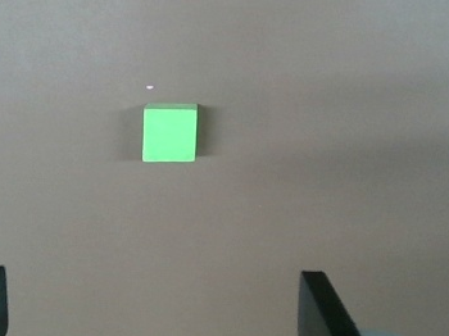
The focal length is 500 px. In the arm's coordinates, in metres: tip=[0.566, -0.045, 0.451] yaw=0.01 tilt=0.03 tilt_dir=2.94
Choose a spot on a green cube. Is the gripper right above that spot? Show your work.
Green cube: at (171, 125)
Where the gripper would land: (187, 134)
Offset right in the image ≈ -0.018 m
Offset up in the image ≈ 0.011 m
Image right, in the arm's axes = (cos(yaw), sin(yaw)) = (cos(0.01), sin(0.01)) = (1.000, 0.010)
Image up, in the arm's axes = (-sin(yaw), cos(yaw)) = (-0.010, 1.000)
Move = offset right × image right + offset up × image up = -0.018 × (1.000, 0.010) + 0.011 × (-0.010, 1.000) = (-0.018, 0.011) m
Goal = tip + move = (0.566, -0.045) + (-0.018, 0.011) = (0.548, -0.034) m
Length of the move = √((-0.018)² + 0.011²) = 0.021 m
Lined up (within 0.02 m)? 0.021 ≥ 0.02, so no
